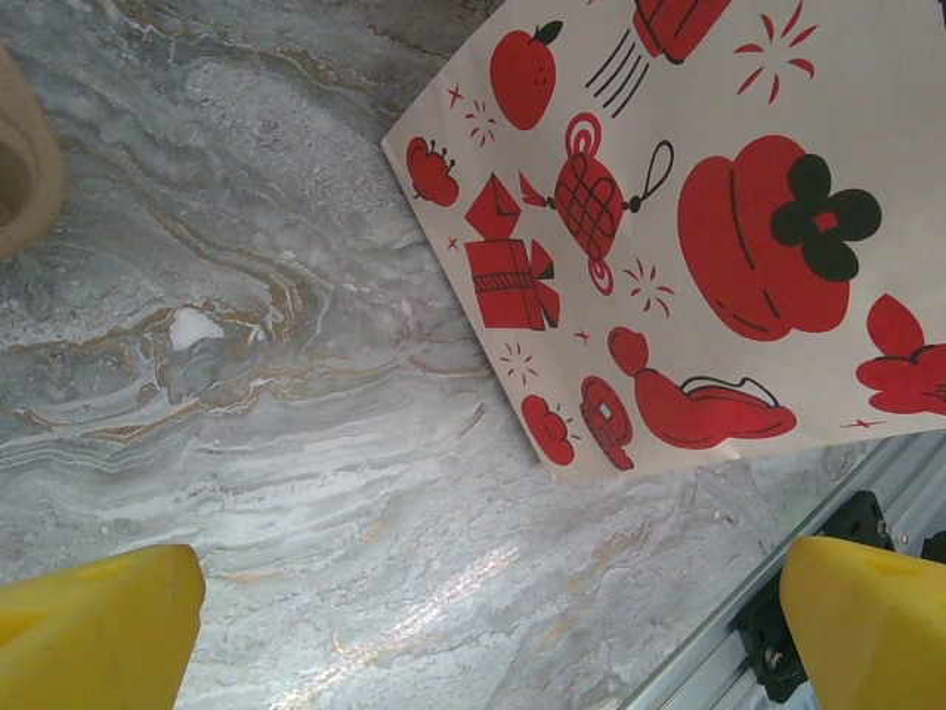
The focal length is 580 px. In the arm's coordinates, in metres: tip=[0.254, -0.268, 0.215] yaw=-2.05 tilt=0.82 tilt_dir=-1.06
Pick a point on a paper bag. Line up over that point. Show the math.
Paper bag: at (677, 200)
Spot straight below the gripper: (266, 511)
Gap right in the picture ≈ 0.094 m
Gap up in the picture ≈ 0.104 m
Picture right, in the arm's axes = (cos(yaw), sin(yaw)) = (cos(-2.05), sin(-2.05)) = (-0.461, -0.887)
Picture up, in the arm's axes = (-sin(yaw), cos(yaw)) = (0.887, -0.461)
Move = gap right × picture right + gap up × picture up = 0.094 × (-0.461, -0.887) + 0.104 × (0.887, -0.461) = (0.049, -0.131) m
Target = tip + move = (0.254, -0.268) + (0.049, -0.131) = (0.303, -0.399) m
Length of the move = √(0.049² + (-0.131)²) = 0.140 m
Lined up already (within 0.02 m)? 0.140 ≥ 0.02, so no
